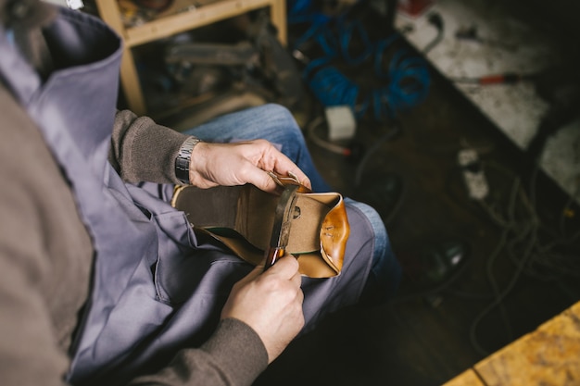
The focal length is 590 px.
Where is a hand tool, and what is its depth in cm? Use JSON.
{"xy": [282, 225], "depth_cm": 75.7}
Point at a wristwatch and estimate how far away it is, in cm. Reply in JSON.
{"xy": [184, 159], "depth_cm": 81.2}
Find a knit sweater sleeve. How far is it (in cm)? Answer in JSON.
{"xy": [144, 149], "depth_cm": 81.1}
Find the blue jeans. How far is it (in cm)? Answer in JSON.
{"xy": [298, 154], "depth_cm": 96.1}
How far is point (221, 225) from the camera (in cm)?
84.9
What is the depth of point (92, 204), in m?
0.615
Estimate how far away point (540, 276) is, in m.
1.221
